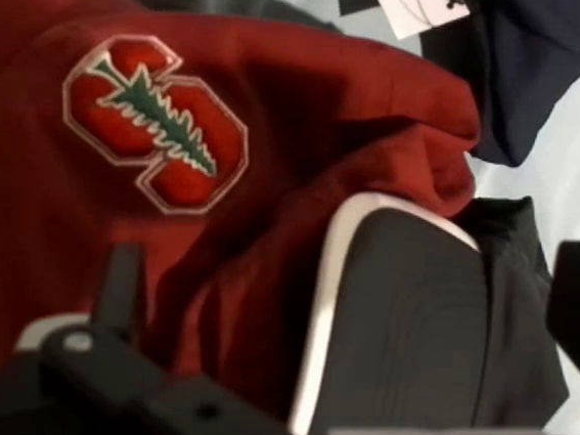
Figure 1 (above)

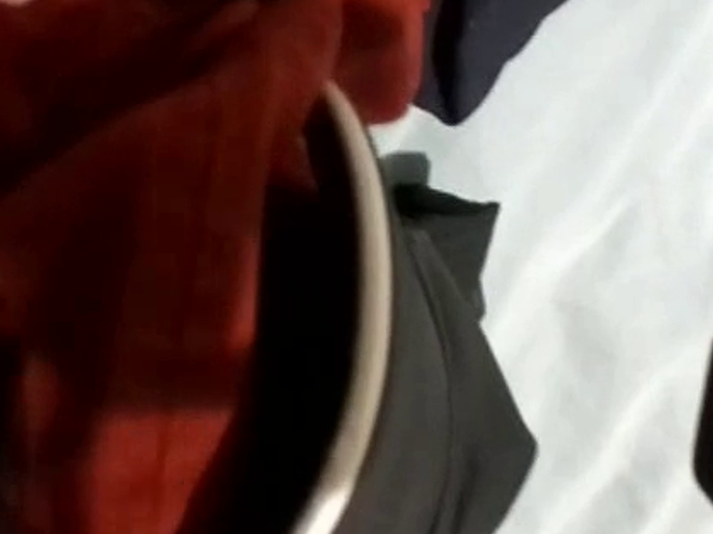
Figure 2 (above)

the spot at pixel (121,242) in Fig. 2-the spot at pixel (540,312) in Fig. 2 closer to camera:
spot at pixel (121,242) in Fig. 2
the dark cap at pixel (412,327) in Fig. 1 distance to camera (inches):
8
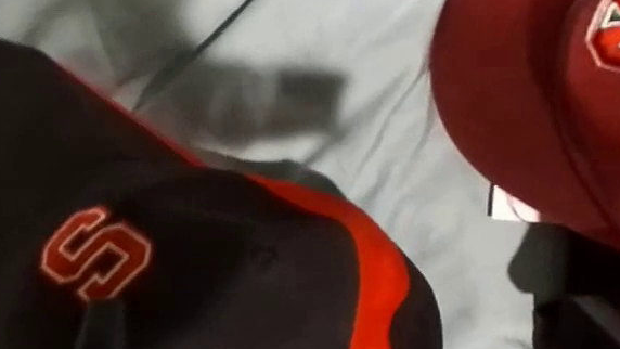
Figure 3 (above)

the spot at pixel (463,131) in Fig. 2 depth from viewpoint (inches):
14
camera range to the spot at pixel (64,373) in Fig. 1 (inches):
4
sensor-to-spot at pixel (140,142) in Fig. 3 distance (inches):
12
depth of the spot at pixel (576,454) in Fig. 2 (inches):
17
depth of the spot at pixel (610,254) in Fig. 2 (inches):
16
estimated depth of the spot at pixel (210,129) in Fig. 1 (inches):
9
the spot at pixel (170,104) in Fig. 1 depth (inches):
8
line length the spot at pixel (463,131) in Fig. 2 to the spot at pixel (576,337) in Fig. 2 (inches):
4
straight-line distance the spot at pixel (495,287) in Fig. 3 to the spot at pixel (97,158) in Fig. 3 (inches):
8
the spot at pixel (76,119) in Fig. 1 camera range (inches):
8
